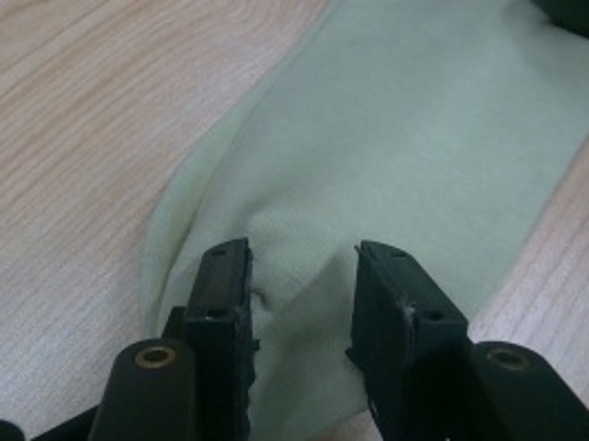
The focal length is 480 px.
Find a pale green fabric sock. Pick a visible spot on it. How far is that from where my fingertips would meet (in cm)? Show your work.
Where the fingertips would meet: pixel (300, 298), depth ≈ 11.4 cm
Pale green fabric sock: pixel (401, 142), depth ≈ 12.3 cm
Ahead = object depth − fingertip depth = 12.3 − 11.4 = 0.9 cm
Right of the fingertips ≈ 2.7 cm
Down from the fingertips ≈ -3.9 cm
Total distance = √(ahead² + right² + down²) = √(0.9² + 2.7² + (-3.9)²) = 4.8 cm
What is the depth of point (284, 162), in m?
0.107
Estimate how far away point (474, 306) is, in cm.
11.6
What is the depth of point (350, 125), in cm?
11.3
